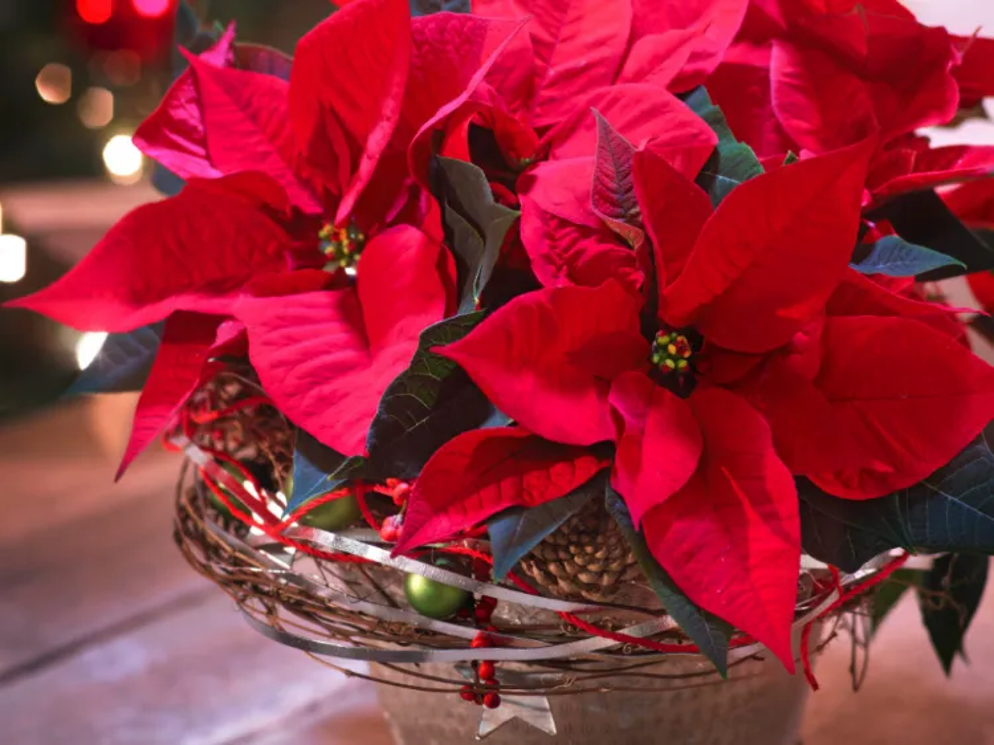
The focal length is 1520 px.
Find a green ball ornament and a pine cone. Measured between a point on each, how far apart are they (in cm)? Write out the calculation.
Green ball ornament: at (434, 597), depth ≈ 65.0 cm
Pine cone: at (583, 558), depth ≈ 60.8 cm
Difference in the image plane ≈ 6.5 cm
Depth difference = 65.0 - 60.8 = 4.2 cm
Straight-line distance = √(difference in the image plane² + depth difference²) = √(6.5² + 4.2²) = 7.7 cm
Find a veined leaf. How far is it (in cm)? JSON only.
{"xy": [672, 594], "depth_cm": 56.6}
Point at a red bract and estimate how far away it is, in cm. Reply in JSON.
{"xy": [489, 480], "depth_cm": 58.1}
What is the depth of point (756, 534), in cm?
56.1
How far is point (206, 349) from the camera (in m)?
0.659
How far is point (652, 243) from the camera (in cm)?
58.0
